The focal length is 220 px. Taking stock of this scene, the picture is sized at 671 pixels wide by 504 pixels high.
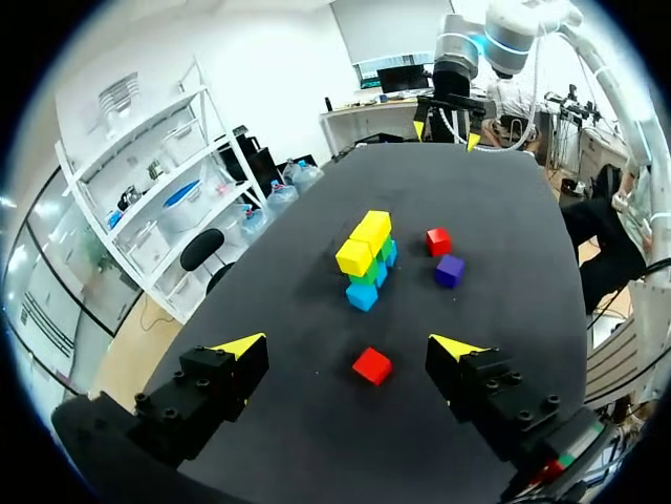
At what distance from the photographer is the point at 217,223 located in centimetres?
153.5

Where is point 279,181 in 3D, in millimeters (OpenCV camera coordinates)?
(-632, -722, 1959)

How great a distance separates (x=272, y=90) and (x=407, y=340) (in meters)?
2.754

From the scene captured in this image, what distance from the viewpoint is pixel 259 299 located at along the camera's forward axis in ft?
1.218

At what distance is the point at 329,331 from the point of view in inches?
11.53

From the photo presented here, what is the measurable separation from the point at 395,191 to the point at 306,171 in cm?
149.7

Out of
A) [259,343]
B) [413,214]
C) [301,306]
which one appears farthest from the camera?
[413,214]

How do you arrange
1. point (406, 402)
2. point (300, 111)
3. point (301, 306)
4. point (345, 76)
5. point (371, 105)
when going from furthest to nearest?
point (345, 76)
point (300, 111)
point (371, 105)
point (301, 306)
point (406, 402)

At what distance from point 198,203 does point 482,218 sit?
5.045ft

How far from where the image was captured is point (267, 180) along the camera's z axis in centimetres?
184.6

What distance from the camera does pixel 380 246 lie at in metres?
0.288

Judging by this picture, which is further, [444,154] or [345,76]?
[345,76]

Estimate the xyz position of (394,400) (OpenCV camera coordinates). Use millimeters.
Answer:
(55, 160, 204)

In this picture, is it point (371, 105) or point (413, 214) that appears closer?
point (413, 214)

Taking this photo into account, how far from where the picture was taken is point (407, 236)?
0.382 metres

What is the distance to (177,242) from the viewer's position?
1.153 metres

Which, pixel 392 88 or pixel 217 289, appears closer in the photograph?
pixel 217 289

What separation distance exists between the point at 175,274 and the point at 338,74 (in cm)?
332.9

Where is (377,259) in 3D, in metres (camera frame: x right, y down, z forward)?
(0.045, 0.004, 0.308)

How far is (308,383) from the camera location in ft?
0.800

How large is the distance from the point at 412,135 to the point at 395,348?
10.860 ft

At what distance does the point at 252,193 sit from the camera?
173.6 cm

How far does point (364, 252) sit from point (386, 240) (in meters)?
0.059
